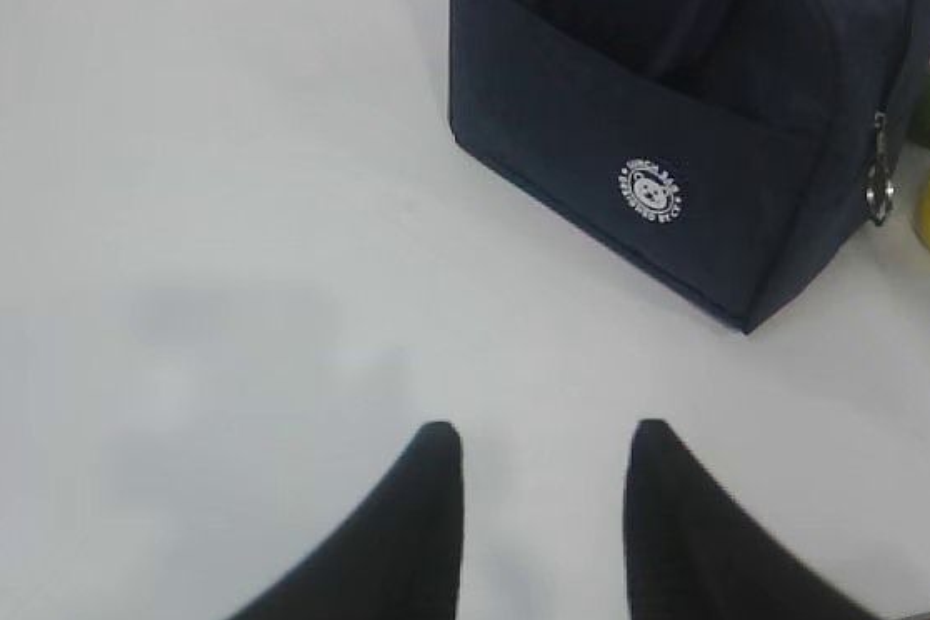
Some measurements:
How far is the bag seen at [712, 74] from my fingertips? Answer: about 24 centimetres
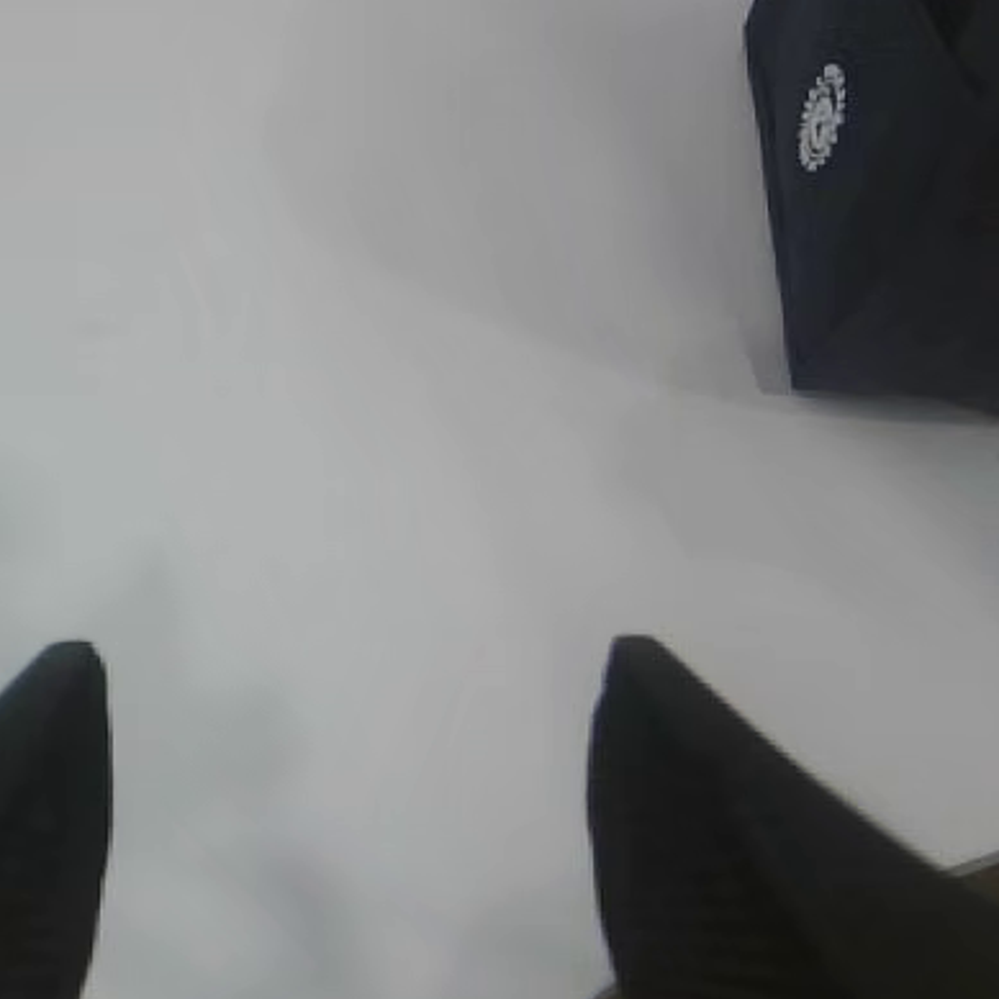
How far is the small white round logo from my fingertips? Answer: about 38 centimetres
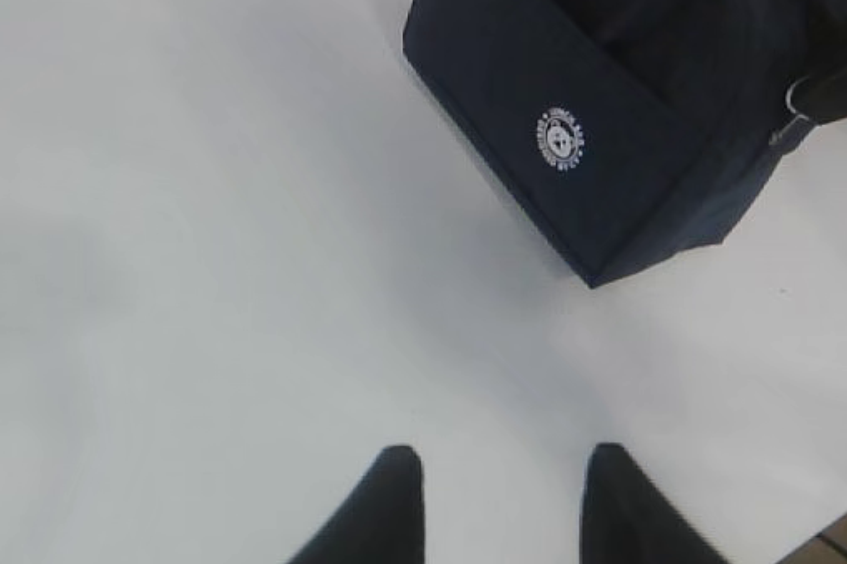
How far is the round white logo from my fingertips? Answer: about 34 centimetres
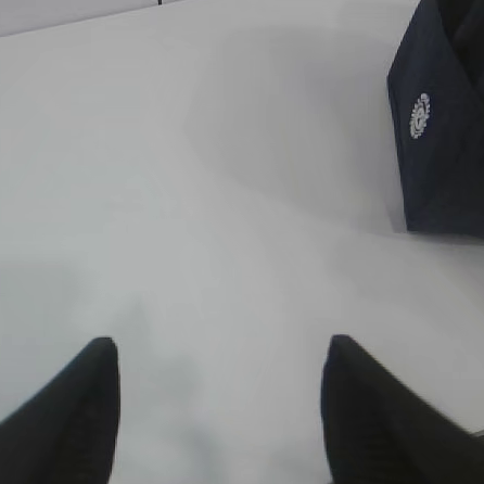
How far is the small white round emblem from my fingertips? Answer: about 38 centimetres
